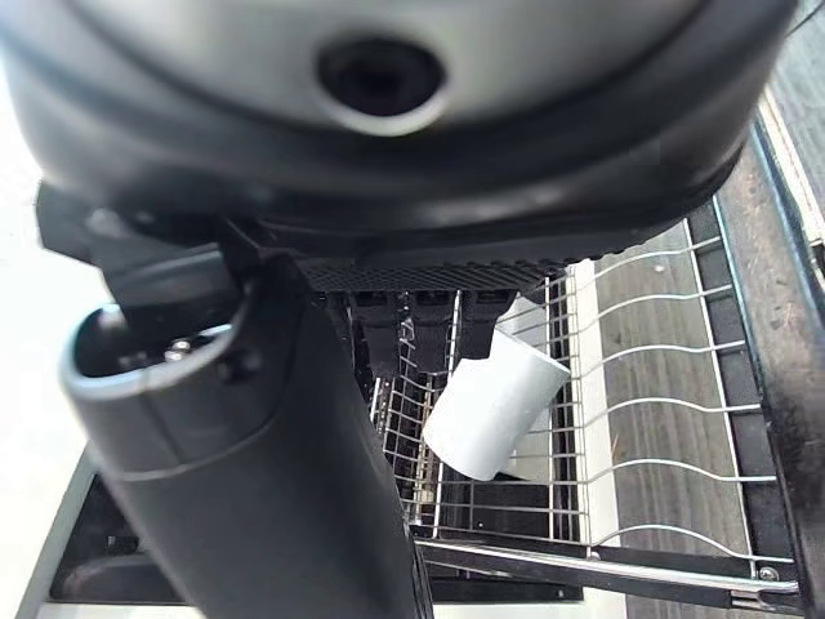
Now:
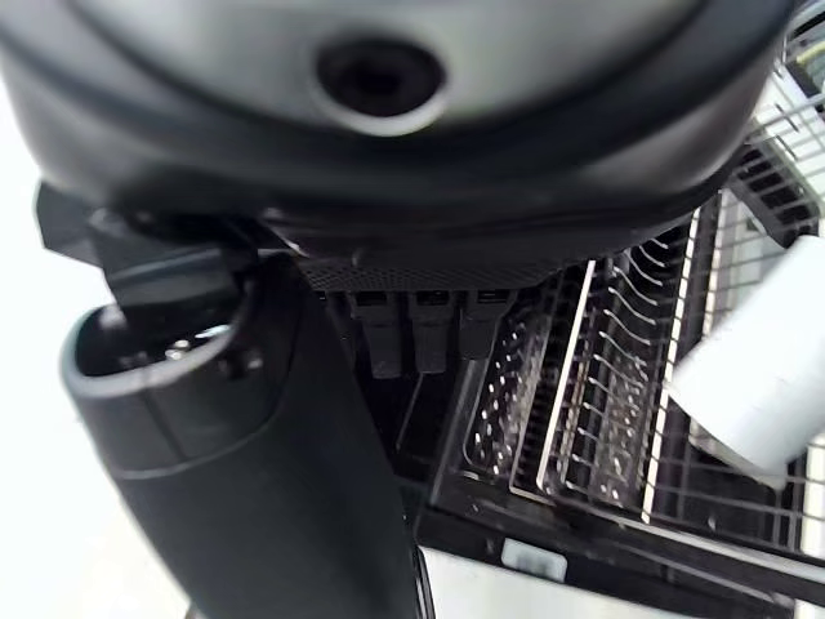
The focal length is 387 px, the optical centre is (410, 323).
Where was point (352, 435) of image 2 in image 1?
on the gripper
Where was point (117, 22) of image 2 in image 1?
on the gripper
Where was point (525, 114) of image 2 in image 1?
on the gripper
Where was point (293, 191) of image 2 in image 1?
on the gripper
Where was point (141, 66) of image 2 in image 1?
on the gripper
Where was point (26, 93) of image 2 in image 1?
on the gripper
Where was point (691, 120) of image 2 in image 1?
on the gripper
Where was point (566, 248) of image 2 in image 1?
on the gripper
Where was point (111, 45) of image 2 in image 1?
on the gripper
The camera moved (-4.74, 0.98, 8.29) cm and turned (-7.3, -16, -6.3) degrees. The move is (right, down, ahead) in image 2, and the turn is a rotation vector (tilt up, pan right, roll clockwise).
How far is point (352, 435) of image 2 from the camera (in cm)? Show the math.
In image 1: it moves with the camera, so can't triangulate
Estimated depth ≈ 7.2 cm
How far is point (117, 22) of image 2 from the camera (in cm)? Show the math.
In image 1: it moves with the camera, so can't triangulate
Estimated depth ≈ 3.9 cm
